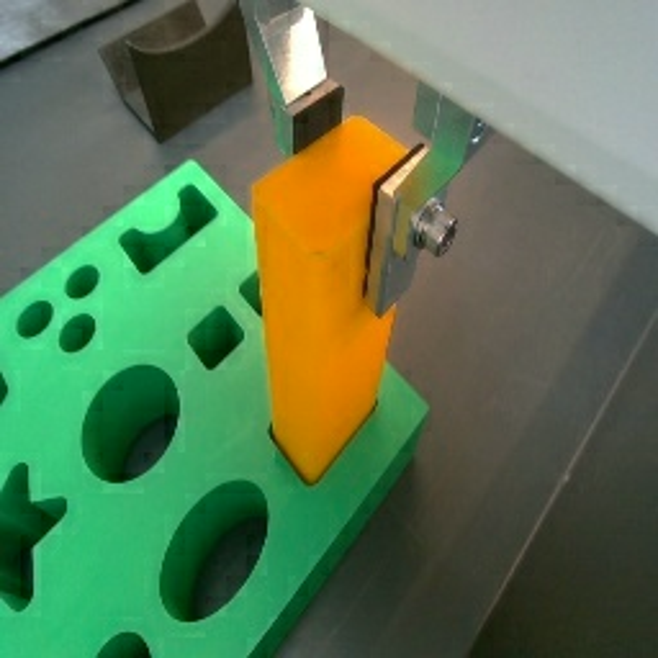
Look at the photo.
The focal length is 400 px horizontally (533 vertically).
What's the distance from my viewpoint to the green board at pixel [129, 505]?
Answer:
~20.0 cm
